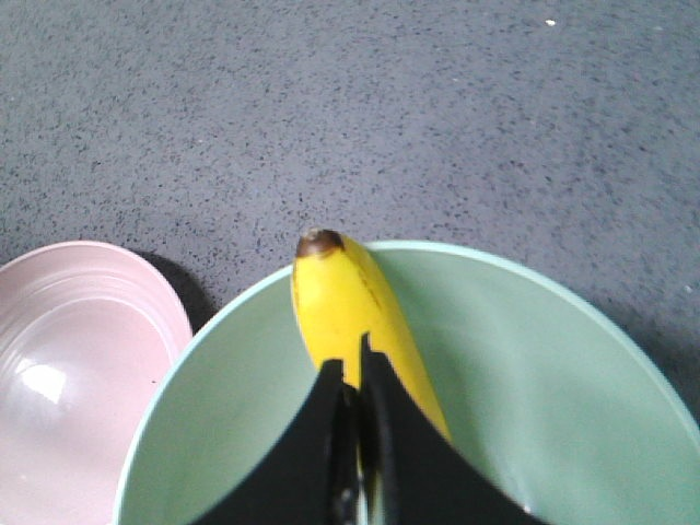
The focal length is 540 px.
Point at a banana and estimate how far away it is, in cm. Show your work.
Pixel: (343, 300)
Opposite edges: (313, 361), (407, 323)
Size in pixels = √((407 − 313)² + (361 − 323)²) = 101 px
True size ≈ 3.7 cm
Distance = focal length × true size ÷ size in pixels = 540 × 3.7 ÷ 101 = 19.8 cm
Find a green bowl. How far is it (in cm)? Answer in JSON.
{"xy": [558, 407], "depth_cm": 22.4}
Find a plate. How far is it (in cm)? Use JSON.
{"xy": [95, 328], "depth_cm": 33.5}
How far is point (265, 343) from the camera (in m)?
0.23
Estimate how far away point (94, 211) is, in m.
0.37
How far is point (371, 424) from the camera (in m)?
0.09
